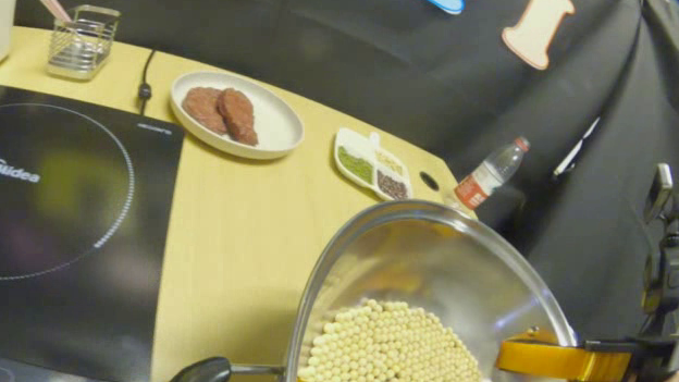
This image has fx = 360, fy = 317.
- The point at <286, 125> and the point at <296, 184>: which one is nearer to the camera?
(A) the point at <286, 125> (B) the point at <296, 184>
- B
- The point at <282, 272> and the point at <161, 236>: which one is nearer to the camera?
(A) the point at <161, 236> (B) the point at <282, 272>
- A
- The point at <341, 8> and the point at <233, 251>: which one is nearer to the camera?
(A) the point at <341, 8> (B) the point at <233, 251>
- B
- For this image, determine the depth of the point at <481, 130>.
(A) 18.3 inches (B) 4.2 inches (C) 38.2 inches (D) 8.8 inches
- C
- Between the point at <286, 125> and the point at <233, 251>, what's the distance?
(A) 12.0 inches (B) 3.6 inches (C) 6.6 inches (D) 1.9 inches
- A
